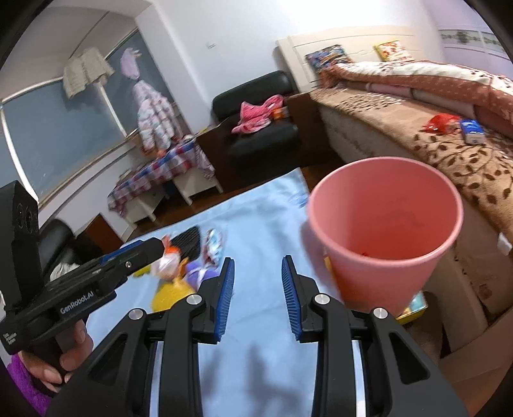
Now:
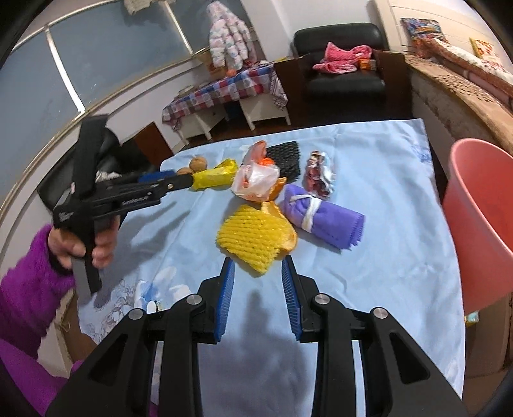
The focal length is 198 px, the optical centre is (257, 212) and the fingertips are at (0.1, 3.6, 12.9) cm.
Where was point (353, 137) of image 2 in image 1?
[239, 209]
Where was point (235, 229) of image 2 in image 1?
[159, 301]
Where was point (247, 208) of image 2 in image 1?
[165, 285]
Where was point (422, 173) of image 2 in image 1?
[291, 222]
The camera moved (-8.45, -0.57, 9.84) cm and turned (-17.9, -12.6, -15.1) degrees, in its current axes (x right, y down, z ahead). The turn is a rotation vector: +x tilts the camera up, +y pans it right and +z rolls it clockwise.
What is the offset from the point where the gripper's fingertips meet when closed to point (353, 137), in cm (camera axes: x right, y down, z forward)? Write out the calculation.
Same point in image 1: (239, 209)
Lens distortion: too large to triangulate
Estimated depth: about 27.0 cm
Right of the camera: about 15.1 cm
Down from the camera: about -11.8 cm
Offset = (right, down, depth) - fingertips = (15.1, -11.8, 27.0) - (0.1, 3.6, 12.9) = (15.0, -15.4, 14.1) cm
Between the fingers? no
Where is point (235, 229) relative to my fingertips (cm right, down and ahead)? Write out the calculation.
Same point in image 1: (159, 301)
Lens distortion: too large to triangulate
Estimated depth: about 21.3 cm
Right of the camera = (x - centre x) * depth / focal length = (235 - 257) * 21.3 / 198 = -2.4 cm
Down from the camera = (y - centre y) * depth / focal length = (229 - 212) * 21.3 / 198 = 1.8 cm
Offset = (right, down, depth) - fingertips = (-2.4, 1.8, 21.3) - (0.1, 3.6, 12.9) = (-2.5, -1.8, 8.4) cm
Between the fingers? no
